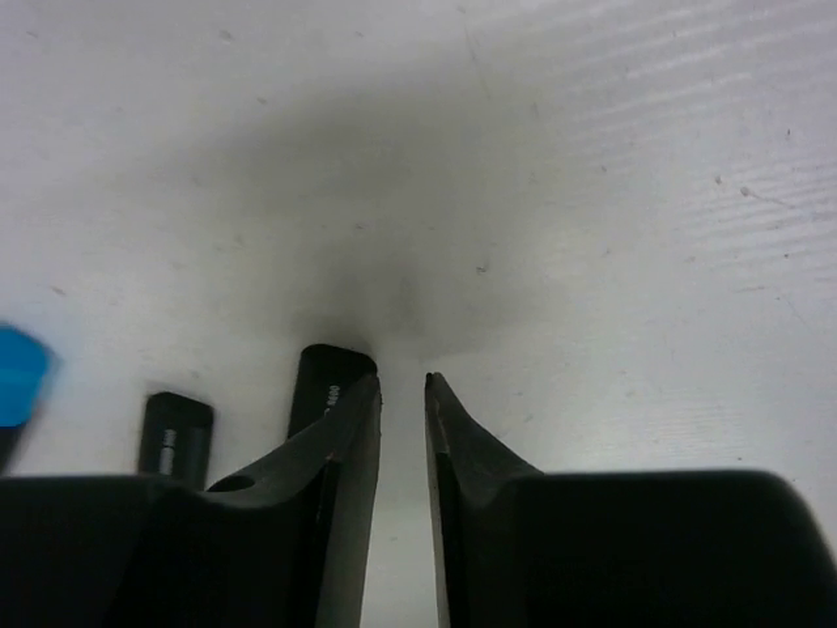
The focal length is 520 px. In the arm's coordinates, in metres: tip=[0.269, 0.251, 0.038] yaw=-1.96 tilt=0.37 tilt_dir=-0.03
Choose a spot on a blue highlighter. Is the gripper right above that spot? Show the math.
Blue highlighter: pixel (24, 359)
Going straight down, the gripper lands at: (409, 359)
Error right in the image ≈ -0.127 m
Error up in the image ≈ -0.004 m
Image right, in the arm's axes = (cos(yaw), sin(yaw)) = (cos(-1.96), sin(-1.96)) = (-0.379, -0.925)
Image up, in the arm's axes = (-sin(yaw), cos(yaw)) = (0.925, -0.379)
Move = error right · image right + error up · image up = -0.127 · (-0.379, -0.925) + (-0.004) · (0.925, -0.379) = (0.044, 0.119) m
Goal = tip + move = (0.269, 0.251) + (0.044, 0.119) = (0.313, 0.370) m
Distance to move = √(0.044² + 0.119²) = 0.127 m
Lined up (within 0.02 m)? 0.127 ≥ 0.02, so no
